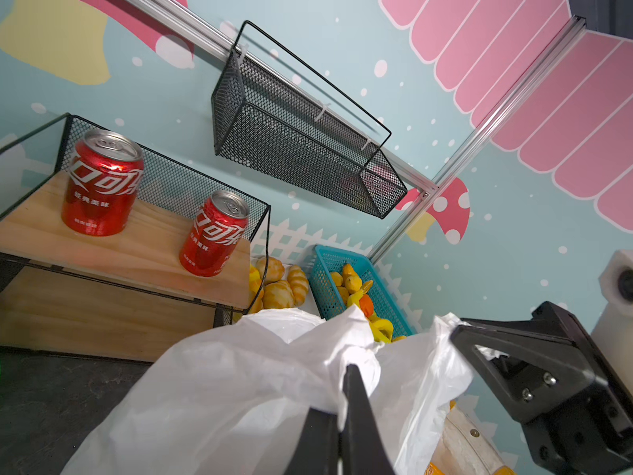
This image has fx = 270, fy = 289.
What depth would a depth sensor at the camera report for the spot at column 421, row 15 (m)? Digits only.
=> 0.498
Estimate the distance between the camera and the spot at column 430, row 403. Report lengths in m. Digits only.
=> 0.194
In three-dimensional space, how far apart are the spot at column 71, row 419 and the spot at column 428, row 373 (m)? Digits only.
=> 0.446
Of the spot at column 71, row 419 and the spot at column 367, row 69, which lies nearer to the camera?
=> spot at column 71, row 419
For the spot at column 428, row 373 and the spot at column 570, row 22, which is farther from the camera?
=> spot at column 570, row 22
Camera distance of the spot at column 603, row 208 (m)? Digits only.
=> 0.521
